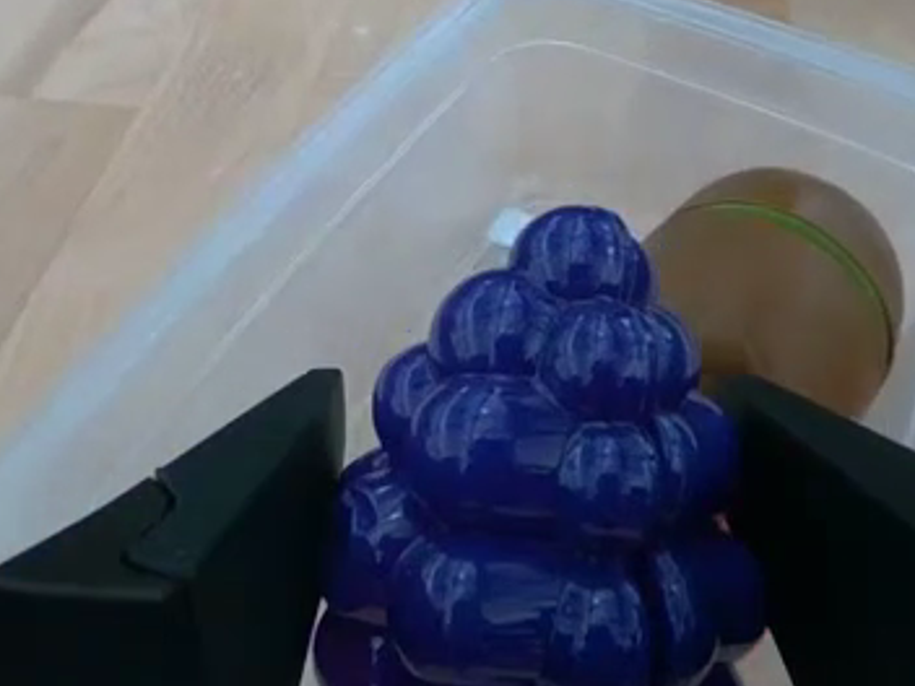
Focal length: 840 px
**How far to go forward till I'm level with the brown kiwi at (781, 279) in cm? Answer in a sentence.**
It's 4.1 centimeters.

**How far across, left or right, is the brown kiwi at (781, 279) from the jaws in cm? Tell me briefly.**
4.6 centimeters right, more or less.

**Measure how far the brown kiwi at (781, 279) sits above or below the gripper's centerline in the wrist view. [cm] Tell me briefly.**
Estimate: 0.3 centimeters up.

